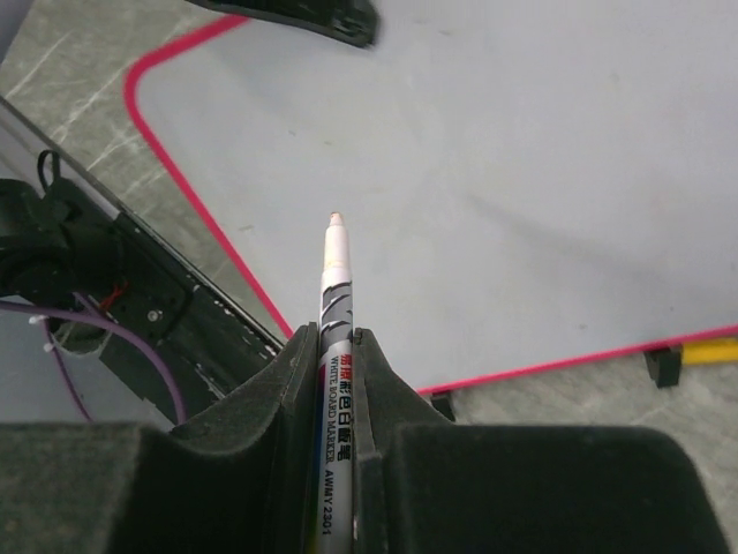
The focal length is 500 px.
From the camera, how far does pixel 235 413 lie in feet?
0.269

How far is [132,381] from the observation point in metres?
0.470

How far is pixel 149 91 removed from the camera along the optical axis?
23.1 centimetres

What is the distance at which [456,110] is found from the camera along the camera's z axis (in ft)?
0.768

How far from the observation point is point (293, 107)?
9.19 inches

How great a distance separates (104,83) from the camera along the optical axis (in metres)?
0.491

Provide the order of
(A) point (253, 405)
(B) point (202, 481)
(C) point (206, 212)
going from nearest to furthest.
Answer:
(B) point (202, 481)
(A) point (253, 405)
(C) point (206, 212)

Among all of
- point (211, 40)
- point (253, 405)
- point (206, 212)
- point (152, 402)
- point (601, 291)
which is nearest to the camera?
point (253, 405)

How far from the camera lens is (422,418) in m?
0.082

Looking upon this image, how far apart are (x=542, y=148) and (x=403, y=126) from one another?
0.262 feet

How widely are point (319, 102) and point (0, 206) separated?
273 mm

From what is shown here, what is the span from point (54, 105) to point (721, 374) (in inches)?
25.24

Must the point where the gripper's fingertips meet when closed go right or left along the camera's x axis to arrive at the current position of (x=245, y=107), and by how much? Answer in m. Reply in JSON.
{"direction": "left", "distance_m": 0.049}

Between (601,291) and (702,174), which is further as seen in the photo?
(601,291)

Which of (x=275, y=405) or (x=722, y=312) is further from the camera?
(x=722, y=312)

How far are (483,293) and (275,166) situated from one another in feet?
0.501

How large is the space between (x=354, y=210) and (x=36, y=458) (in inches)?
9.70

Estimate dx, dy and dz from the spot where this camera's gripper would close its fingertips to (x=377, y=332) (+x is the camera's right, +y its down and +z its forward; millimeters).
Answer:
(15, 19, 188)

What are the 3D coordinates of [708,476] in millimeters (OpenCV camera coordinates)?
(230, 135, 344)

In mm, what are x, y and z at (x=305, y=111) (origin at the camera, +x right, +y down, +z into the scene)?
(-30, -78, 234)

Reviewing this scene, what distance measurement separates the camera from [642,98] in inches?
9.91

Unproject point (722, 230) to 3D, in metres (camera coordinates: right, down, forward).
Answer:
(0.205, -0.027, 0.293)

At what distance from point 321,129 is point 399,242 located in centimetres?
8.4

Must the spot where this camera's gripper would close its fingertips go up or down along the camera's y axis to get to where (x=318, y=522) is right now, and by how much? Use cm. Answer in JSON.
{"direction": "down", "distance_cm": 2.6}

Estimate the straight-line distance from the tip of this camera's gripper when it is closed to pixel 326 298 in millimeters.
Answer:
12

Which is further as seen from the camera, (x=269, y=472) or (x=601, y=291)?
(x=601, y=291)

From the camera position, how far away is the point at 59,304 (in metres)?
0.423
